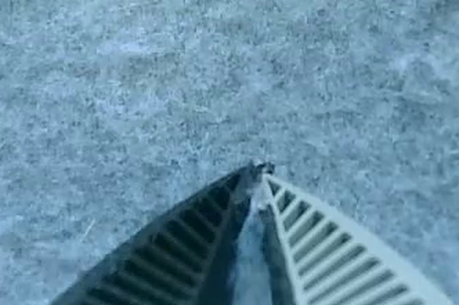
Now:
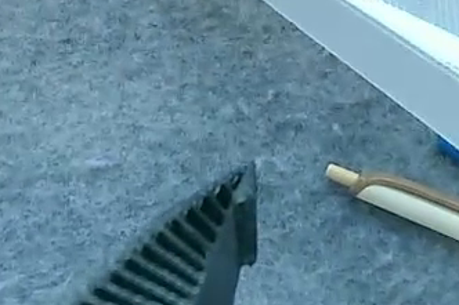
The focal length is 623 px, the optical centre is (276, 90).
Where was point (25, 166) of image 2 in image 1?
[32, 48]
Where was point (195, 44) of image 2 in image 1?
out of view
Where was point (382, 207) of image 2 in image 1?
out of view
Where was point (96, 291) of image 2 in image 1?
on the gripper
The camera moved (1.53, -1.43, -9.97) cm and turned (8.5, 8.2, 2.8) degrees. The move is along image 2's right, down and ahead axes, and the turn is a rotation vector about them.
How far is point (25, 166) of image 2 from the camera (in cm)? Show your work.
Match in image 1: (32, 48)
Lens distortion: small
With the camera's turn undone = (32, 48) rotated by (-8.5, -8.2, -2.8) degrees = (-78, 156)
Disparity in x = -78 - 25 = -103 px
Pixels from centre = -78 - 276 = -354 px
Depth = (focal length * move right - pixels from centre * move ahead) / disparity = (623 * 1.53 - (-354) * (-9.97)) / (-103) = (953.19 - 3529.38) / (-103) = -2576.19 / (-103) = 25.0 cm
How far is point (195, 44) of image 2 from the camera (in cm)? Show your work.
Match in image 1: out of view, so can't triangulate
Estimated depth ≈ 27.2 cm
